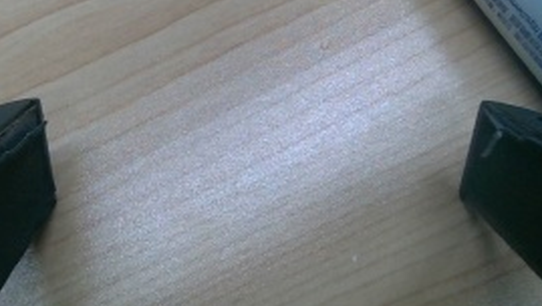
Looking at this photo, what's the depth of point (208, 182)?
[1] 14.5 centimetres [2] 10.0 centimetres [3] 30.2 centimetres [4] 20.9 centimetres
2

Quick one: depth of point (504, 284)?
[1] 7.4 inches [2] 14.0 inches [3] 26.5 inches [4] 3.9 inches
4

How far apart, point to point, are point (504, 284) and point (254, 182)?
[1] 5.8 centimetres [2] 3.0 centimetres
1

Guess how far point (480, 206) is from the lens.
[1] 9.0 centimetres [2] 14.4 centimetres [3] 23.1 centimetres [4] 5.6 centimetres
1

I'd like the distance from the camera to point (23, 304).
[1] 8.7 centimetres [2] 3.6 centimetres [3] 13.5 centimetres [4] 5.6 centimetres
1

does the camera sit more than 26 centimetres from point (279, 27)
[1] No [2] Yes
1

